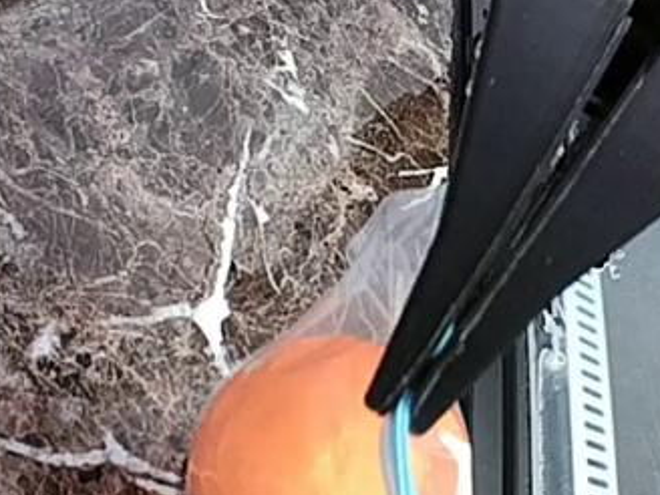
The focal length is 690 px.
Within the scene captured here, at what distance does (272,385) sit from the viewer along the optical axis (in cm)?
14.3

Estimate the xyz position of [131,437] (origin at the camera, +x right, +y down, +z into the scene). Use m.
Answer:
(-0.068, 0.063, 0.221)

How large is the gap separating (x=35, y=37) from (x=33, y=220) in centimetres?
9.2

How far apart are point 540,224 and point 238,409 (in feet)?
0.267

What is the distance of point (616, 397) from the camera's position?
376 mm

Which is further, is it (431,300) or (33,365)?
(33,365)

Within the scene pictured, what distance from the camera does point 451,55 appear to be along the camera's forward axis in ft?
1.507

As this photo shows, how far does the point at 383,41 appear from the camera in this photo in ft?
1.380

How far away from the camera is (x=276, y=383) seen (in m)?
0.142

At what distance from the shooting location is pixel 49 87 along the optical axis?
10.59 inches

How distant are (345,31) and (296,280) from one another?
7.23 inches

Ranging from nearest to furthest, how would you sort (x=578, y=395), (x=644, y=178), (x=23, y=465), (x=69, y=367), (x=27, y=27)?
(x=644, y=178) < (x=23, y=465) < (x=69, y=367) < (x=27, y=27) < (x=578, y=395)

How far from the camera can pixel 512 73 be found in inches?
3.60

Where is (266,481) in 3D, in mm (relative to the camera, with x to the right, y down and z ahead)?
(-13, 47, 135)

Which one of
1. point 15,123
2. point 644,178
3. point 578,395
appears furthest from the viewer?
point 578,395

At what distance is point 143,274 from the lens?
254mm

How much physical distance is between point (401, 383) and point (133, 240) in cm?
17.5

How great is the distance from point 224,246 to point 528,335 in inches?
6.85

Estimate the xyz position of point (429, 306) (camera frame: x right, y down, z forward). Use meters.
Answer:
(0.015, 0.009, 0.103)

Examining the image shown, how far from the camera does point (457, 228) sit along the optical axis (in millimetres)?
99

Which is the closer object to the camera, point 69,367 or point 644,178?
point 644,178

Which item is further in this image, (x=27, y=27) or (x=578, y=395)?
(x=578, y=395)

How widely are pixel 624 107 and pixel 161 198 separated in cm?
21.6
